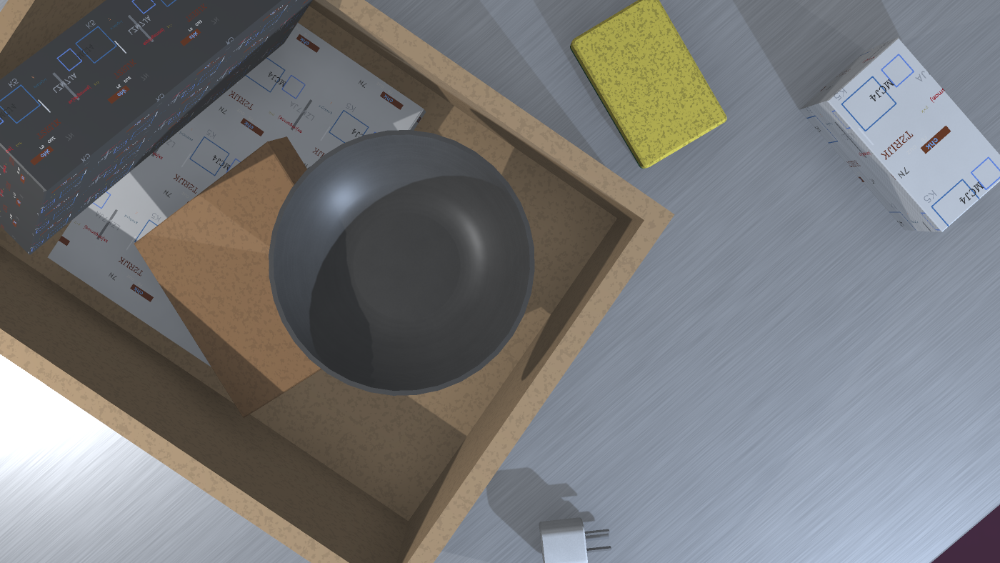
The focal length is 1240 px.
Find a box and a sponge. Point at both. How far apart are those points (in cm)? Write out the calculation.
Box: pixel (905, 138), depth ≈ 83.4 cm
Sponge: pixel (648, 81), depth ≈ 88.2 cm
Offset across the image ≈ 17.4 cm
Depth offset = 88.2 − 83.4 = 4.8 cm
Distance = √(offset across the image² + depth offset²) = √(17.4² + 4.8²) = 18.0 cm
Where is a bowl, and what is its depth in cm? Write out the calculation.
Position in the image: (401, 262)
Edge pixels: (275, 220), (527, 304)
Span in pixels = √((527 − 275)² + (304 − 220)²) = 266 px
Physical span ≈ 16.3 cm
Depth = focal length × physical span / span in pixels = 1240 × 16.3 / 266 = 76.0 cm
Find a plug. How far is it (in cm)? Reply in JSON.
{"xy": [568, 541], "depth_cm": 89.7}
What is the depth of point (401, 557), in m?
0.81
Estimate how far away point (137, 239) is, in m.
0.89
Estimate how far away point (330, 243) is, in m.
0.80
